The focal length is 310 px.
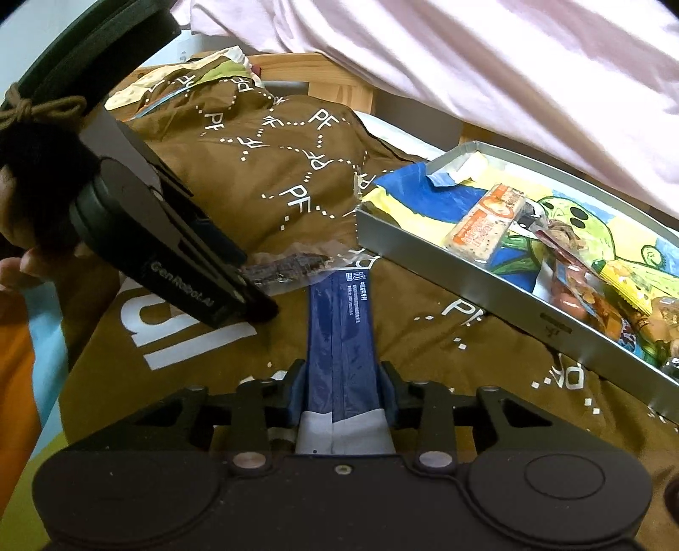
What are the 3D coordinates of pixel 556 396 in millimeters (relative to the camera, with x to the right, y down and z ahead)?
(125, 61, 149)

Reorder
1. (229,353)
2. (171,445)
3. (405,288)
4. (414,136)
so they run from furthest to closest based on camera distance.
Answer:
(414,136) > (405,288) > (229,353) > (171,445)

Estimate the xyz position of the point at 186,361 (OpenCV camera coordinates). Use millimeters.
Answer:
(-82, 36, 149)

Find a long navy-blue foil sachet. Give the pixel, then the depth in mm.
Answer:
(340,330), 157 mm

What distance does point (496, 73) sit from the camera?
284mm

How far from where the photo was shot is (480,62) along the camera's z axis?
0.939ft

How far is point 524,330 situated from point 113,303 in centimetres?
26.7

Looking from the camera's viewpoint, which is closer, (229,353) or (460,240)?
(229,353)

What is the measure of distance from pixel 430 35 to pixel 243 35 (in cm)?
37.1

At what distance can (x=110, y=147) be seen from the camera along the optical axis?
0.094 m

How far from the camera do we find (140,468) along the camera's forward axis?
0.045 meters

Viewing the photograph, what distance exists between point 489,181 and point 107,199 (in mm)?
374

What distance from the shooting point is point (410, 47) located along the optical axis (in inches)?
12.71

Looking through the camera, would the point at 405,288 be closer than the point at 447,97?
Yes

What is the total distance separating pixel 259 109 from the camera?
14.58 inches

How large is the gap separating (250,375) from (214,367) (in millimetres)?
20

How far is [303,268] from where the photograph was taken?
22.0 cm

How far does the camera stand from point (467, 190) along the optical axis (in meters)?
0.321
